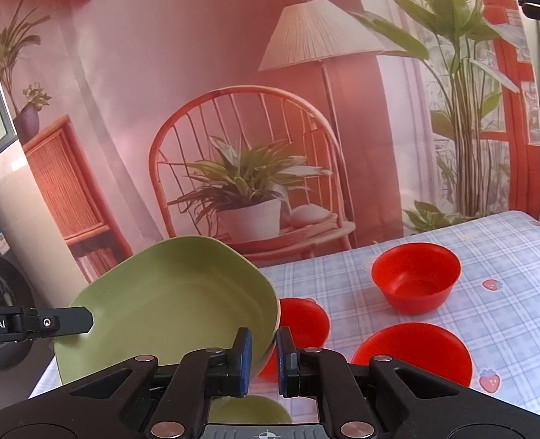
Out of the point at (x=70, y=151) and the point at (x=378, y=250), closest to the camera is the point at (x=378, y=250).
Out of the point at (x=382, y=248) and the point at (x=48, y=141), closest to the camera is the point at (x=382, y=248).
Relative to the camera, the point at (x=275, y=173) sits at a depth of 664 millimetres.
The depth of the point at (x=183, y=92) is 595 millimetres.
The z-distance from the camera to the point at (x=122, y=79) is 582 millimetres.
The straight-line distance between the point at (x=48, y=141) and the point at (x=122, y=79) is 261 millimetres.
